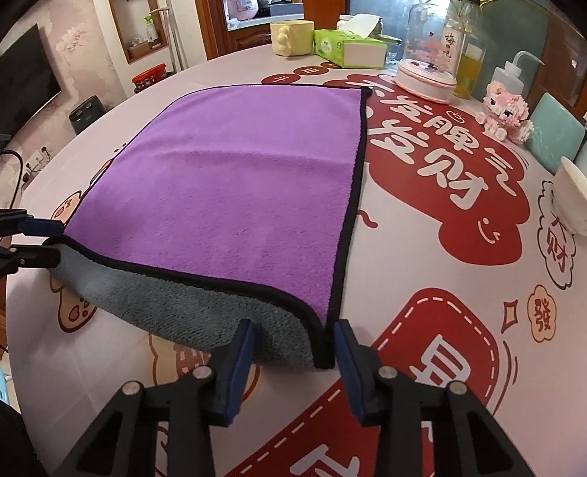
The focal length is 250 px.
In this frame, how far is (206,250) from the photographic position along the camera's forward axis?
0.530 feet

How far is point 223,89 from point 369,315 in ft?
1.19

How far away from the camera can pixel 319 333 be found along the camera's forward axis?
11.3 centimetres

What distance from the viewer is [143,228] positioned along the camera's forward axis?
17.6cm

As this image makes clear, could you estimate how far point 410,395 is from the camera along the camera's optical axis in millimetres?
58

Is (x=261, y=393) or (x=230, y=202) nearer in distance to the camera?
(x=261, y=393)

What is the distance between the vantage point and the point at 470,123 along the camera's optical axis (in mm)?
277

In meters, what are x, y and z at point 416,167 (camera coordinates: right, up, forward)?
(0.117, 0.070, 0.208)

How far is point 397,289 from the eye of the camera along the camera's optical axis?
14.4 centimetres

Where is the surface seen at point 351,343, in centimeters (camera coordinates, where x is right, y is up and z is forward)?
(2.4, -4.2, 9.1)

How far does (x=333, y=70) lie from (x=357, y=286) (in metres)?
0.40

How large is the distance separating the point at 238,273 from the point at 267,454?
0.11 meters

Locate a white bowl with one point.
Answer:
[581,202]

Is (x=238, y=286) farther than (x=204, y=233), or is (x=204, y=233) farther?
(x=204, y=233)

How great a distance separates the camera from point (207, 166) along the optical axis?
0.690ft

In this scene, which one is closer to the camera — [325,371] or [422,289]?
[325,371]

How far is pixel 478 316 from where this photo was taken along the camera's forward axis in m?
0.13

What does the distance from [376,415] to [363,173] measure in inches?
7.07
